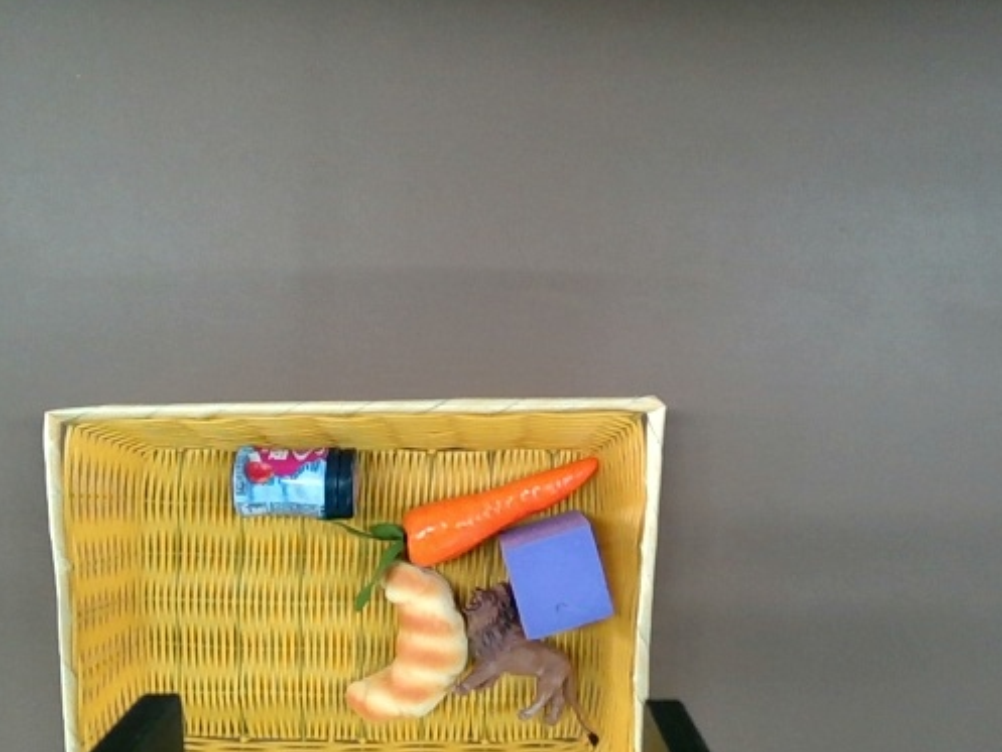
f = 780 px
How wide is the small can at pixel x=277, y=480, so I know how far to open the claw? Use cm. About 4.2 centimeters
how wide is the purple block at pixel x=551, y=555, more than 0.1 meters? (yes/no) No
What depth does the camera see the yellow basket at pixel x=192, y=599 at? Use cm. About 56.2 centimeters
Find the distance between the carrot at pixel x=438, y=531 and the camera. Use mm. About 522 millimeters
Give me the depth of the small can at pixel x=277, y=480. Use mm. About 506 millimeters
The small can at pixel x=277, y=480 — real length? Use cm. About 8.0 centimeters
